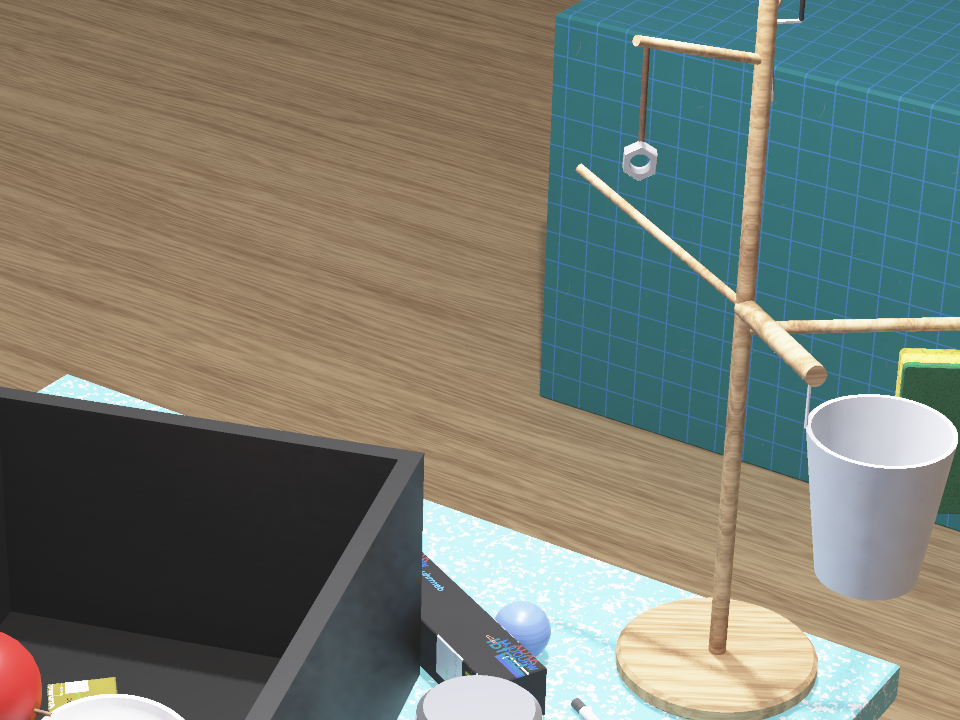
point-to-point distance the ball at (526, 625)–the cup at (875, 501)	1.0 feet
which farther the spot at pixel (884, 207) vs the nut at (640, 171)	the spot at pixel (884, 207)
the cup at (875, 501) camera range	5.3 feet
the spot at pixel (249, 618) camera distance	6.0 feet
